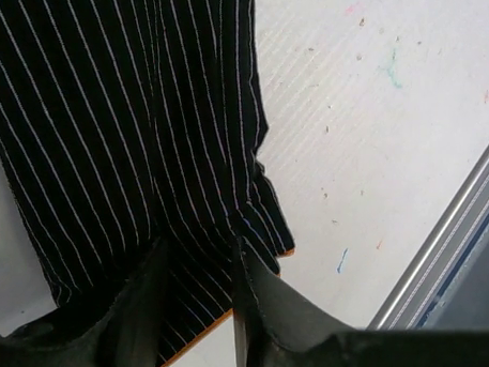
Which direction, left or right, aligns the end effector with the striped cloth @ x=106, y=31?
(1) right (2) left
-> 2
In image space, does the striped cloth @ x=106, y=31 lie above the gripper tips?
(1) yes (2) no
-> 1
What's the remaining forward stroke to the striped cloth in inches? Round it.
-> 1 inch.
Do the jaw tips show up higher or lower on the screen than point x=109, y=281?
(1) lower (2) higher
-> 2
